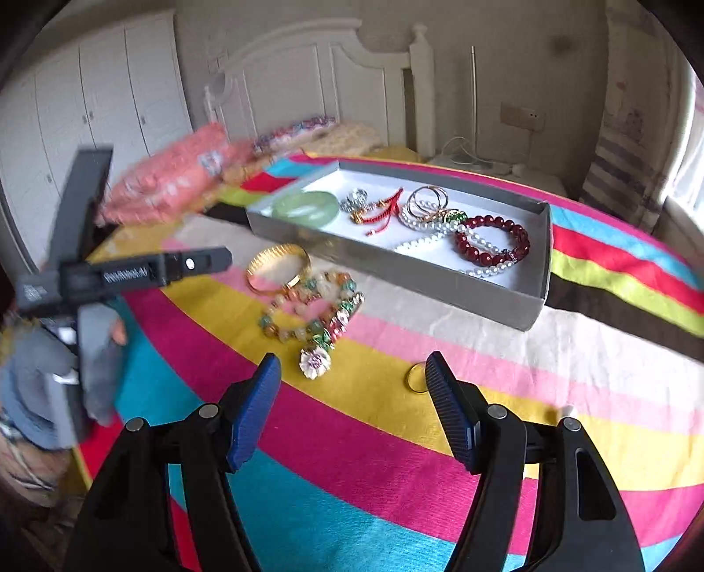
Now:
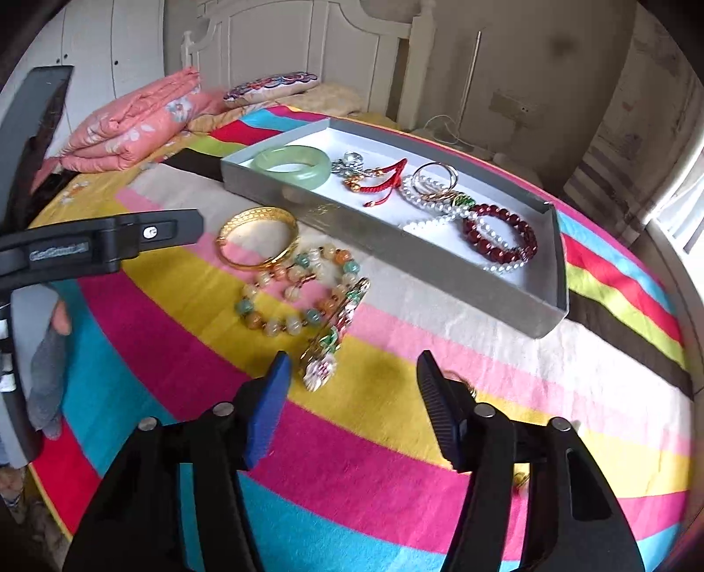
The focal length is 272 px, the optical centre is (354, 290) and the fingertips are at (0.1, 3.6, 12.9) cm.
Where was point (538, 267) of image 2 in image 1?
[531, 266]
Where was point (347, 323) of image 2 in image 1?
[340, 327]
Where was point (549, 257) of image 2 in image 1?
[543, 254]
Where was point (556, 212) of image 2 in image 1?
[553, 210]
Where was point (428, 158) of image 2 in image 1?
[424, 182]
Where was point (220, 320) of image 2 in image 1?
[246, 333]
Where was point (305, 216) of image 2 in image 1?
[316, 250]
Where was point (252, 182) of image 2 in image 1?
[272, 226]
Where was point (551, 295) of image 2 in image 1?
[537, 288]
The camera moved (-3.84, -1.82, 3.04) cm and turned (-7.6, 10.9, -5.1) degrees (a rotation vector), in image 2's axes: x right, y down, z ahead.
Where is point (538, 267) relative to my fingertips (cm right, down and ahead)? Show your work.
Same point in image 1: (531, 266)
Lens distortion: too large to triangulate
Depth ~ 18.8 cm
Right of the camera ~ 15.4 cm
Down from the camera ~ -1.9 cm
Offset = (right, down, depth) - fingertips = (15.4, -1.9, 18.8) - (0.1, 3.6, 12.9) = (15.3, -5.5, 5.9) cm
Would closing now pinch that exact spot? no
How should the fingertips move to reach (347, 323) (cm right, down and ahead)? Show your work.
Same point in image 1: (340, 327)
Lens distortion: small
With the camera's turn undone = (340, 327) rotated by (7.6, -10.9, 5.1) degrees = (286, 287)
Disparity in x = 286 - 347 = -61 px
Pixels from centre = 286 - 354 = -68 px
Depth = (focal length * move right - pixels from centre * move ahead) / disparity = (272 * (-3.84) - (-68) * 3.04) / (-61) = (-1044.48 - (-206.72)) / (-61) = -837.76 / (-61) = 13.7 cm
Right of the camera = (x - centre x) * depth / focal length = (347 - 354) * 13.7 / 272 = -0.4 cm
Down from the camera = (y - centre y) * depth / focal length = (323 - 290) * 13.7 / 272 = 1.7 cm
Offset = (right, down, depth) - fingertips = (-0.4, 1.7, 13.7) - (0.1, 3.6, 12.9) = (-0.5, -1.9, 0.8) cm
Would closing now pinch that exact spot? maybe
